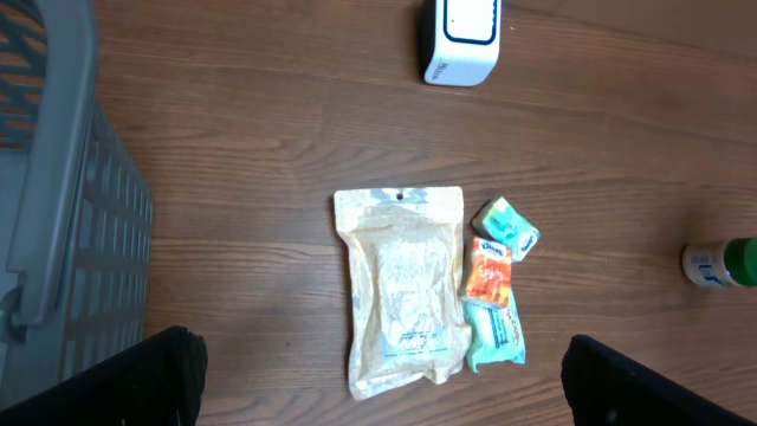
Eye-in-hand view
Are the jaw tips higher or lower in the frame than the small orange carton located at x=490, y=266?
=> The jaw tips are lower in the frame.
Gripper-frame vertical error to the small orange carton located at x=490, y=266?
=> The TCP, moving up or down in the gripper's frame to center on the small orange carton located at x=490, y=266, needs to go 17.9 centimeters down.
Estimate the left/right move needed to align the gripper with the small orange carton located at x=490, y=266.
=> For the small orange carton: 12.8 centimeters to the right.
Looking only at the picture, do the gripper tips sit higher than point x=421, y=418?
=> Yes.
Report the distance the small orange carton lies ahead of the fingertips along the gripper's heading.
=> Still 30.3 centimeters.
